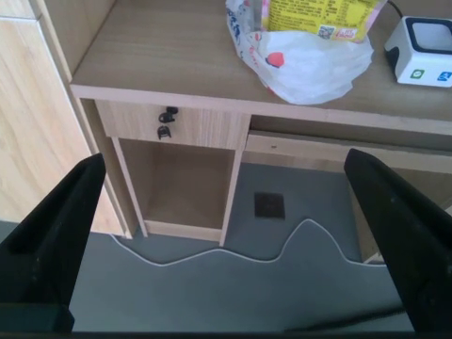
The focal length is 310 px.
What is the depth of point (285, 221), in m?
1.13
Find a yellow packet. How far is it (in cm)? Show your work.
Position in the image: (336, 19)
Edges: (262, 21), (373, 21)
Size in the image = 373 - 262 = 111 px
Real size ≈ 15.9 cm
Distance = focal length * real size / size in the image = 310 * 15.9 / 111 = 44.4 cm
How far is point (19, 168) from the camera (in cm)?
75.8
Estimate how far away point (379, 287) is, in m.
1.01
